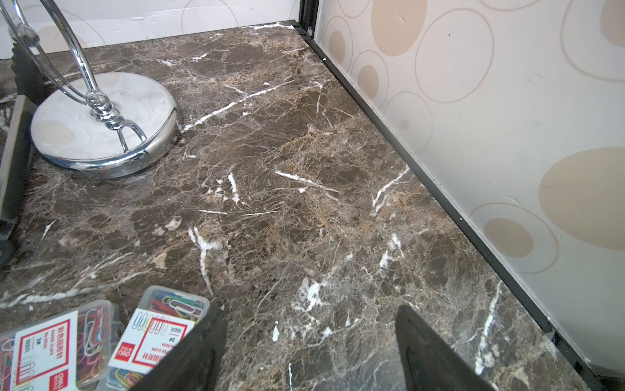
Next, the distance between the surface at (237, 95) and the surface at (120, 257). (in meters) A rough figure will do. Leave out the unit.

0.24

How far does the surface at (237, 95) lie from the point of view of this shot (meters)? A rough figure will do. Leave out the unit.

0.33

Given the surface at (269, 88) and the surface at (377, 223), return the one farther from the camera.

surface at (269, 88)

Report the depth value at the surface at (562, 77). (in meters) A rough figure will do. Leave out the unit.

0.22

Estimate how far from the lens the surface at (120, 257) is. (in meters) A rough figure will do. Leave out the unit.

0.21

